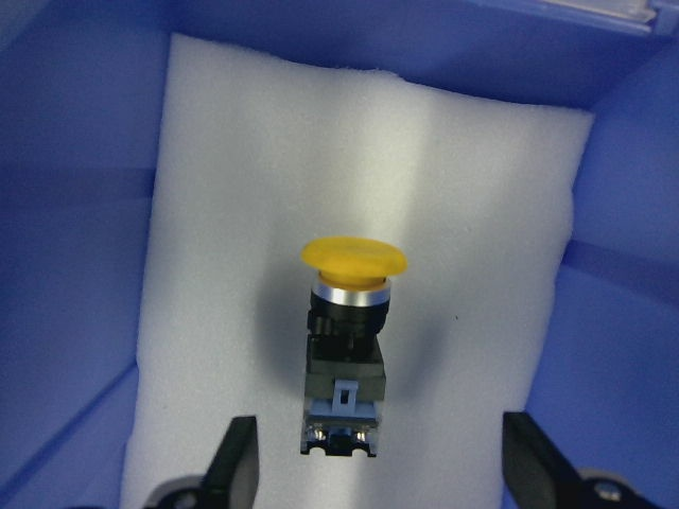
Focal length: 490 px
(1) From fingertips to the yellow button, what's the distance?
[a] 3 cm
[b] 6 cm
Solution: b
(2) fingertips to the foam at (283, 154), full move in tool frame pls
[a] left by 4 cm, down by 9 cm, forward by 5 cm
[b] right by 4 cm, up by 9 cm, forward by 5 cm
[c] right by 4 cm, down by 9 cm, forward by 5 cm
[d] left by 4 cm, up by 9 cm, forward by 5 cm
Solution: d
